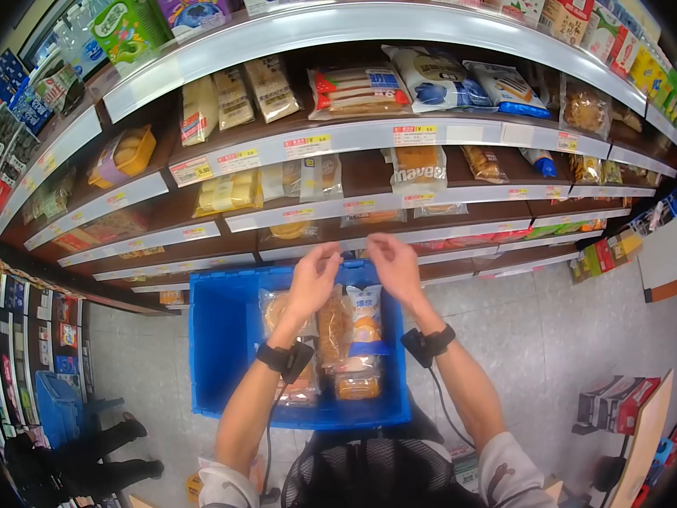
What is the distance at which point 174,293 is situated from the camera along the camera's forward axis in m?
1.241

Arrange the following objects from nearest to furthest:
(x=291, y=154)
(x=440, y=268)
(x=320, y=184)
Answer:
(x=291, y=154) < (x=320, y=184) < (x=440, y=268)

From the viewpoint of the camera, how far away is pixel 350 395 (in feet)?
2.223

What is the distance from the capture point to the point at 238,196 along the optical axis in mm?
490

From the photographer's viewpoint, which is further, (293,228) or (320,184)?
(293,228)

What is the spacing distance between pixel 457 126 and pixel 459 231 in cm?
47.6

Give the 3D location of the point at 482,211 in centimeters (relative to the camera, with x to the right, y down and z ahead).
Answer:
(45.5, -13.5, 72.3)

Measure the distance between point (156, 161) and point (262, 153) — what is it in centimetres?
21.0

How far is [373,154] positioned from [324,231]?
0.269 meters

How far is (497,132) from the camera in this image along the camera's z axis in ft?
1.050

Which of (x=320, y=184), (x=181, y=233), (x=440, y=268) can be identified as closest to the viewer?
(x=320, y=184)

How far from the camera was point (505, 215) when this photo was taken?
73.3 centimetres

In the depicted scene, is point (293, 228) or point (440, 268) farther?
point (440, 268)

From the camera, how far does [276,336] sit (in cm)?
35.2

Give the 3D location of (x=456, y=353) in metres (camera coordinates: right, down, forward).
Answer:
(0.178, 0.149, 0.342)

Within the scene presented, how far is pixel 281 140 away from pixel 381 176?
0.247 metres

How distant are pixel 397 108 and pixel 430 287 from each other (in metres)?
1.250

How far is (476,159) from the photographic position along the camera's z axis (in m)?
0.479

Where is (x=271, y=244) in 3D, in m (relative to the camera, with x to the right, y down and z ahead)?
(-0.193, -0.028, 0.736)

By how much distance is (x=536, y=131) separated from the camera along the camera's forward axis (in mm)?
311

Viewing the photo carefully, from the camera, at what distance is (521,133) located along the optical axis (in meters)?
0.317

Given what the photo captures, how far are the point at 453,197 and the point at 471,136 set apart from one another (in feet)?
0.664

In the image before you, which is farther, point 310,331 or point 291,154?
point 310,331
